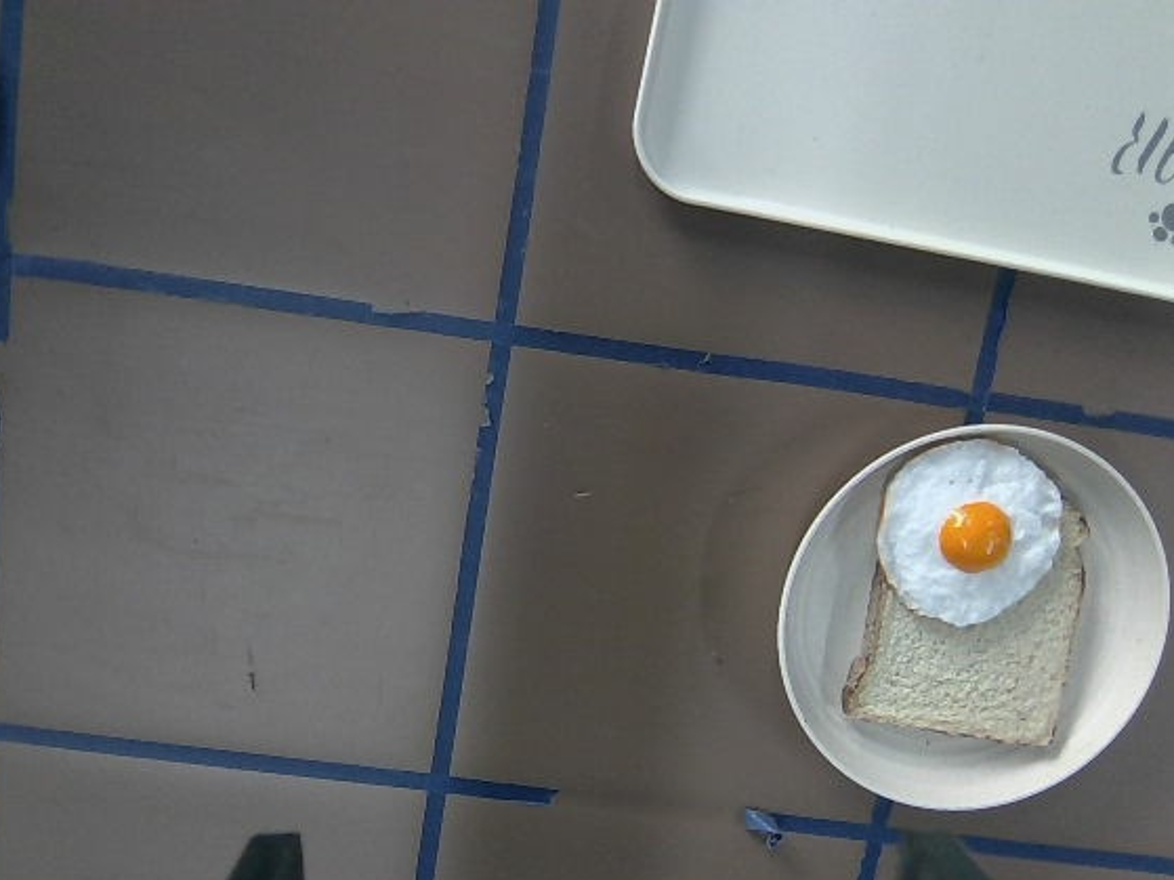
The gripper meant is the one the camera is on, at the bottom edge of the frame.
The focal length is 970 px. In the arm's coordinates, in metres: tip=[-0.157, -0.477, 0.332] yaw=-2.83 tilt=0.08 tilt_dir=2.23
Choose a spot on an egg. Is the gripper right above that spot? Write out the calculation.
Egg: at (969, 524)
Spot straight below the gripper: (521, 499)
Offset right in the image: about 0.213 m
Offset up in the image: about -0.010 m
Image right, in the arm's axes = (cos(yaw), sin(yaw)) = (cos(-2.83), sin(-2.83)) = (-0.952, -0.307)
Image up, in the arm's axes = (-sin(yaw), cos(yaw)) = (0.307, -0.952)
Move = offset right * image right + offset up * image up = 0.213 * (-0.952, -0.307) + (-0.010) * (0.307, -0.952) = (-0.206, -0.056) m
New position = tip + move = (-0.157, -0.477) + (-0.206, -0.056) = (-0.363, -0.533) m
Distance to move = sqrt((-0.206)^2 + (-0.056)^2) = 0.213 m
Lined up (within 0.02 m)? 0.213 >= 0.02, so no
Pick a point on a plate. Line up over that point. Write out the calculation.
Plate: at (918, 767)
Spot straight below the gripper: (521, 499)
Offset right in the image: about 0.207 m
Offset up in the image: about -0.144 m
Image right, in the arm's axes = (cos(yaw), sin(yaw)) = (cos(-2.83), sin(-2.83)) = (-0.952, -0.307)
Image up, in the arm's axes = (-sin(yaw), cos(yaw)) = (0.307, -0.952)
Move = offset right * image right + offset up * image up = 0.207 * (-0.952, -0.307) + (-0.144) * (0.307, -0.952) = (-0.241, 0.074) m
New position = tip + move = (-0.157, -0.477) + (-0.241, 0.074) = (-0.398, -0.403) m
Distance to move = sqrt((-0.241)^2 + 0.074^2) = 0.252 m
Lined up already (within 0.02 m)? 0.252 >= 0.02, so no
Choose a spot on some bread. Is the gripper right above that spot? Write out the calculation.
Bread: at (983, 681)
Spot straight below the gripper: (521, 499)
Offset right in the image: about 0.234 m
Offset up in the image: about -0.095 m
Image right, in the arm's axes = (cos(yaw), sin(yaw)) = (cos(-2.83), sin(-2.83)) = (-0.952, -0.307)
Image up, in the arm's axes = (-sin(yaw), cos(yaw)) = (0.307, -0.952)
Move = offset right * image right + offset up * image up = 0.234 * (-0.952, -0.307) + (-0.095) * (0.307, -0.952) = (-0.252, 0.019) m
New position = tip + move = (-0.157, -0.477) + (-0.252, 0.019) = (-0.409, -0.458) m
Distance to move = sqrt((-0.252)^2 + 0.019^2) = 0.253 m
Lined up (within 0.02 m)? 0.253 >= 0.02, so no
